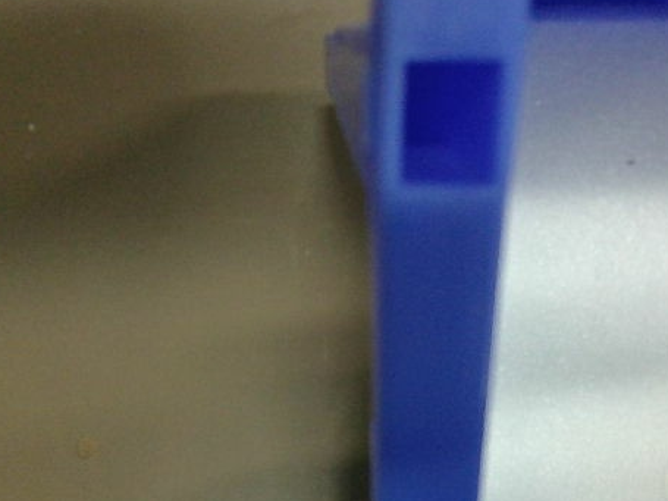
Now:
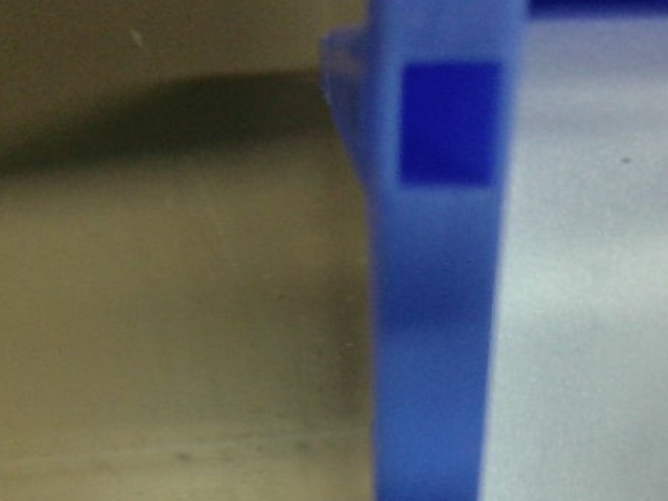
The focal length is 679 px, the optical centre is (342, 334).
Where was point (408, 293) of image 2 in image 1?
moved
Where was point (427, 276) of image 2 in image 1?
moved
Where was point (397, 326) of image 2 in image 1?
moved
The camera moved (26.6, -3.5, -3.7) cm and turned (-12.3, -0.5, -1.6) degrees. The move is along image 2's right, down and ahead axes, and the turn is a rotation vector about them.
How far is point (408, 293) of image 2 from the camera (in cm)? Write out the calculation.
In image 1: it moved, so can't triangulate
Depth by eye ≈ 7.2 cm
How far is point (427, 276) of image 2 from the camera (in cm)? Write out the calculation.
In image 1: it moved, so can't triangulate
Depth by eye ≈ 7.2 cm
